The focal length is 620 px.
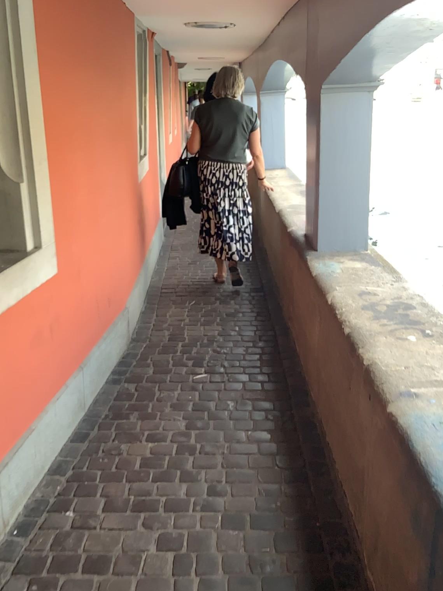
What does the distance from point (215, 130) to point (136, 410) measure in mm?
2338

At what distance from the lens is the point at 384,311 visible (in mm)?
2397

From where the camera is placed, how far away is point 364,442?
197cm

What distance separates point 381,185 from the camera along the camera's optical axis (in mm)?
3155

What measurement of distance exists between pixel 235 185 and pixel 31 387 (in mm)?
2603

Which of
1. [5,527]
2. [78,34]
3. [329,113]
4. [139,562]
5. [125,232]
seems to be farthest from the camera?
[125,232]

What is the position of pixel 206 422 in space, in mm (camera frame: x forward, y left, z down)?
(2849, 67, 571)

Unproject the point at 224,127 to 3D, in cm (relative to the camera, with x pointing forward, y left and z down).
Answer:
(445, -2, -121)

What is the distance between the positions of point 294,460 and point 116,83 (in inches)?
84.3

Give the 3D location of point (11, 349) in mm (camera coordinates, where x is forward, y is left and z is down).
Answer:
(2192, 734, 187)

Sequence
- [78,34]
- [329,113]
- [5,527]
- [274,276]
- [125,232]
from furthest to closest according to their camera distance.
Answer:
1. [274,276]
2. [125,232]
3. [329,113]
4. [78,34]
5. [5,527]

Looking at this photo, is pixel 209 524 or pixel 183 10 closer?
pixel 209 524

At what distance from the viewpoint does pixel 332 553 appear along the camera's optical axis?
2052mm

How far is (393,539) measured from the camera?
5.53ft

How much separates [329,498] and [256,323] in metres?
1.78

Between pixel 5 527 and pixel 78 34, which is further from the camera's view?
pixel 78 34

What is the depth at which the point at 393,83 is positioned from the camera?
289cm

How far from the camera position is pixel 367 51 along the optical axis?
2.47 meters

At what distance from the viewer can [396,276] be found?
2843mm

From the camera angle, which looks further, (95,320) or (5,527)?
(95,320)

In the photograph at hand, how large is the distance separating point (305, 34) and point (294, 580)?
2548 mm

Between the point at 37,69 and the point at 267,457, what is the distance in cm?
175

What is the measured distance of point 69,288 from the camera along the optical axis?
275 centimetres
